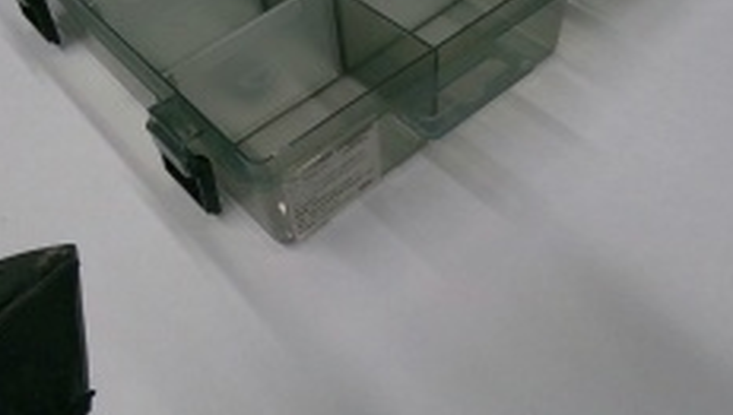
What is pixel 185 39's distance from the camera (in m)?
0.257

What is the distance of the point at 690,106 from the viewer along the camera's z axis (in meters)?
0.235

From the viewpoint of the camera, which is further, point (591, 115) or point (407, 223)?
point (591, 115)

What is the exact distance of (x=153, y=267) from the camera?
212mm

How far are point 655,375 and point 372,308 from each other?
0.077 m

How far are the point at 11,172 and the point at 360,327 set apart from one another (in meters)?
0.140

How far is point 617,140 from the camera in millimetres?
228

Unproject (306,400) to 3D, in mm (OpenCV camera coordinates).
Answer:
(-16, 51, 182)

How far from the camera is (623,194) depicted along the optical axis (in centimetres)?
21.5

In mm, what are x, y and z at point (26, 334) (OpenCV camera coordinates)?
(-37, 14, 73)

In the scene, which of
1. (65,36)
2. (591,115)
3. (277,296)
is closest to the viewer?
(277,296)

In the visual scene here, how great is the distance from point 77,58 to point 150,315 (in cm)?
12.9

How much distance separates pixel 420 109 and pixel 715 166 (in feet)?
0.319

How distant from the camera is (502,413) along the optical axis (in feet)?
0.578

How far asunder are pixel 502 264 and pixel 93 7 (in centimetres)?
15.5

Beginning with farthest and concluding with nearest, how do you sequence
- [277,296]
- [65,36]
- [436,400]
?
[65,36], [277,296], [436,400]

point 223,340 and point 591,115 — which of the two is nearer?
point 223,340

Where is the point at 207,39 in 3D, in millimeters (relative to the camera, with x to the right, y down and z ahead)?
(-61, -65, 264)

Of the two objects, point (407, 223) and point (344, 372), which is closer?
point (344, 372)

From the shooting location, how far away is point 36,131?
9.91 inches

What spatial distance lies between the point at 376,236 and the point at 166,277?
6.5 centimetres

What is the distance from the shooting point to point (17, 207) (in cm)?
23.1

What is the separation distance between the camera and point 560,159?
0.225m
